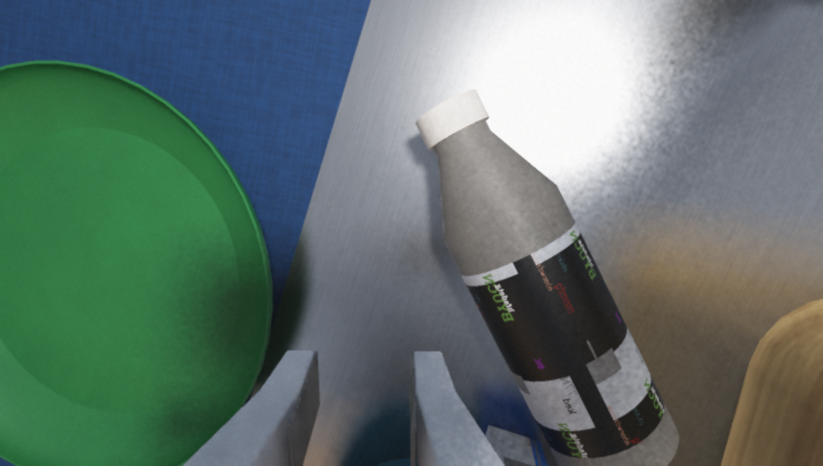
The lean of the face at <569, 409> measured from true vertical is 67 degrees.
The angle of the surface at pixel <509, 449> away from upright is 0 degrees.
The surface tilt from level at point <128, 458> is 42 degrees.
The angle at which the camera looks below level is 80 degrees.
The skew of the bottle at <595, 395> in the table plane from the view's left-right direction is 63 degrees.
